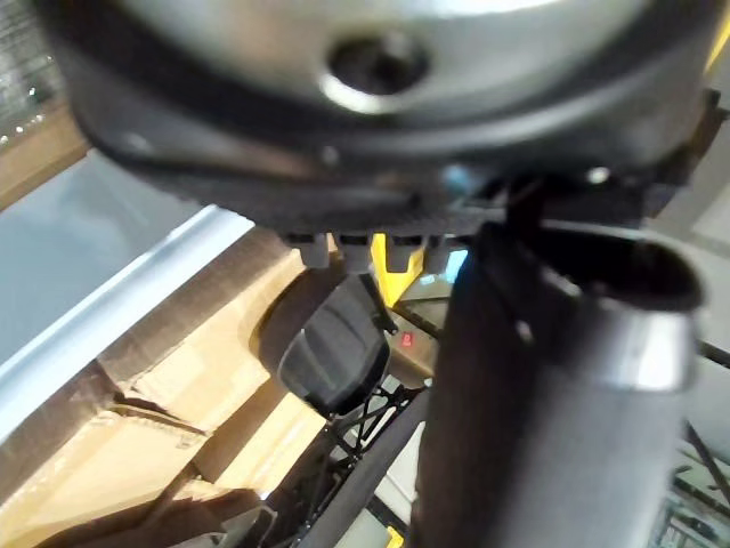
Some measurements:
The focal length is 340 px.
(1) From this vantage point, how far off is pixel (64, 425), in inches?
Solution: 8.2 in
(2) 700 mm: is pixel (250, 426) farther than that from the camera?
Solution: No
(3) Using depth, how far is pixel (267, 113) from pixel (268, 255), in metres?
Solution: 0.224 m
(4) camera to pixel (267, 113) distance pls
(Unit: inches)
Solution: 1.8 in
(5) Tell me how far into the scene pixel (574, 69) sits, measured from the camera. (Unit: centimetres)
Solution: 4.1 cm
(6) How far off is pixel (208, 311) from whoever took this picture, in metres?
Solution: 0.238 m
